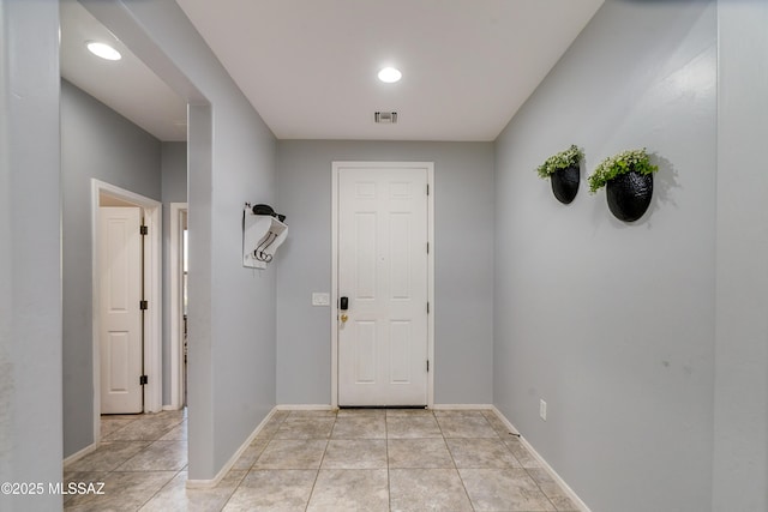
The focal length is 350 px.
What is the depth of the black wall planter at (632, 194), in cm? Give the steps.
Opposite edges: (630, 171), (630, 223)
Physical size: about 20.9 cm
Size in pixels = 223 - 171 = 52 px
Distance = focal length * physical size / size in pixels = 350 * 20.9 / 52 = 140.7 cm
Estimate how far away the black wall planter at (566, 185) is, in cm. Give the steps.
Opposite edges: (565, 167), (565, 205)
Physical size: about 21.4 cm
Size in pixels = 205 - 167 = 38 px
Distance = focal length * physical size / size in pixels = 350 * 21.4 / 38 = 197.1 cm
